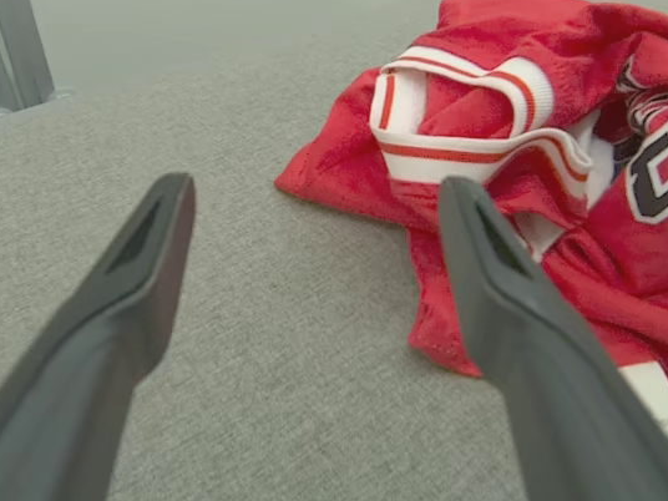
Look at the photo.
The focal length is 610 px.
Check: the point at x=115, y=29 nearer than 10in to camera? no
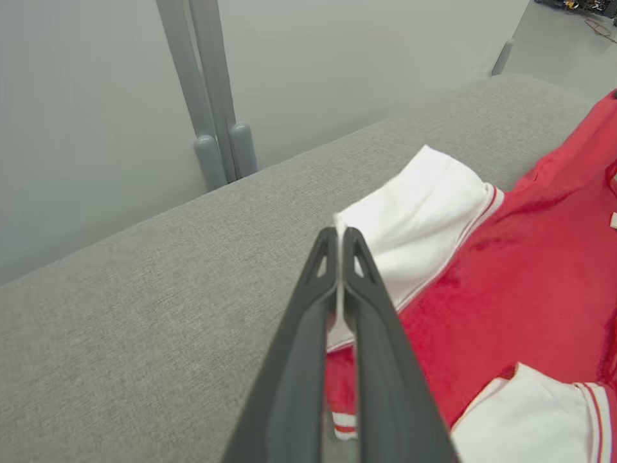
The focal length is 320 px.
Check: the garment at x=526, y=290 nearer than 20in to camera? yes
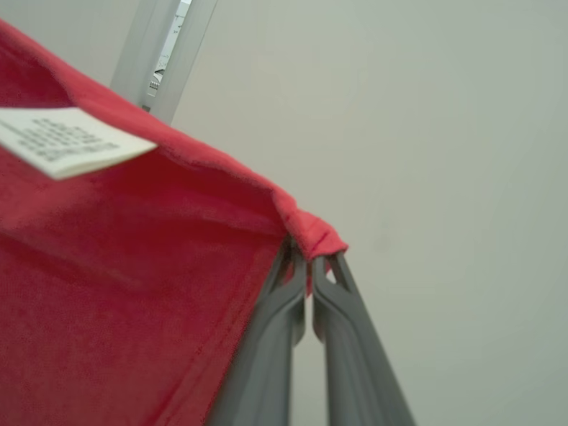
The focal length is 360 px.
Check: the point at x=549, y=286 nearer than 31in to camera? yes
